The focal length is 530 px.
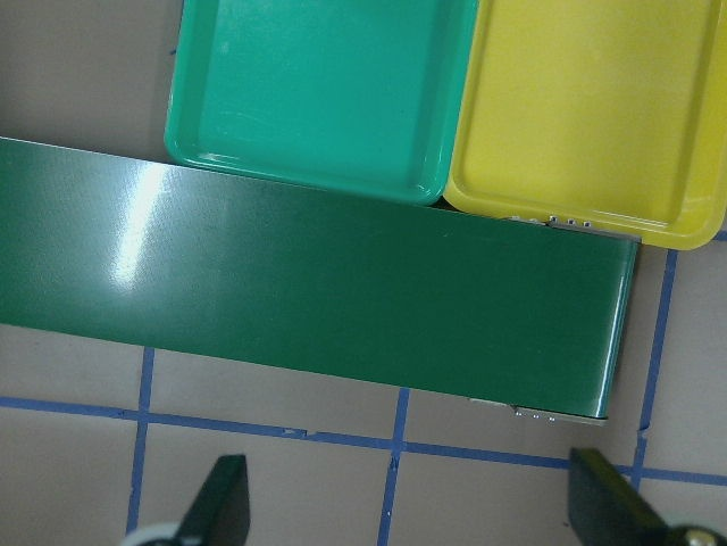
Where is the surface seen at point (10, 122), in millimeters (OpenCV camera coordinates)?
(-325, -138, 481)

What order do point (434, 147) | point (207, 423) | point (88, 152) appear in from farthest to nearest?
point (207, 423) > point (434, 147) > point (88, 152)

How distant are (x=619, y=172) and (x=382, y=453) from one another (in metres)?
0.349

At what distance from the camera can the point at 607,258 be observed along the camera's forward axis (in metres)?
0.432

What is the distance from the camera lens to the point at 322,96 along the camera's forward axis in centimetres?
48.4

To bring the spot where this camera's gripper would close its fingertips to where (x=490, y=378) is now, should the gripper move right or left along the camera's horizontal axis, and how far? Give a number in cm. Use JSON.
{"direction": "right", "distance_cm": 9.1}

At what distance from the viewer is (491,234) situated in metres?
0.430

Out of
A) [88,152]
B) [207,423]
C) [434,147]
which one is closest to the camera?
[88,152]

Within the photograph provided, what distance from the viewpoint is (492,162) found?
0.492 meters

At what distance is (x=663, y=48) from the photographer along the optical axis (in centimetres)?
48.9

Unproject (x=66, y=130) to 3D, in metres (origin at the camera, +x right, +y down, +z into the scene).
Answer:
(-0.274, -0.131, 0.483)

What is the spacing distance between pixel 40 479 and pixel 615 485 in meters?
0.555

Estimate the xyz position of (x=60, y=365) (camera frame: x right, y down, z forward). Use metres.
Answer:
(-0.289, 0.088, 0.499)

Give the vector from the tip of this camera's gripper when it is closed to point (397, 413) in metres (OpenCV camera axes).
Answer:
(0.018, 0.077, 0.347)

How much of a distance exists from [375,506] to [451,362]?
184mm

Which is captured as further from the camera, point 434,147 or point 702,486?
point 702,486

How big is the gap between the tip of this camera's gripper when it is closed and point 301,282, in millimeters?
282

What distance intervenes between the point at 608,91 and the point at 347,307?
316 mm

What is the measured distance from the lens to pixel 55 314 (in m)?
0.426

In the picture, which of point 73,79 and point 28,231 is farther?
point 73,79

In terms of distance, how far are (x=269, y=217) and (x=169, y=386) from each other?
7.93 inches

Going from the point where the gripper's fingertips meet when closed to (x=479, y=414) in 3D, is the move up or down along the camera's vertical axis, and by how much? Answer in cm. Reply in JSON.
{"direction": "down", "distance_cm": 7.9}

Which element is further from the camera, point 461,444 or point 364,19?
point 461,444

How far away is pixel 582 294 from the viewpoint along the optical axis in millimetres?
434

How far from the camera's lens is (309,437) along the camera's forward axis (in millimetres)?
507

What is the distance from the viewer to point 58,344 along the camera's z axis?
1.631ft

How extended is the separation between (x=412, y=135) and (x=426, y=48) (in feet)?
0.262
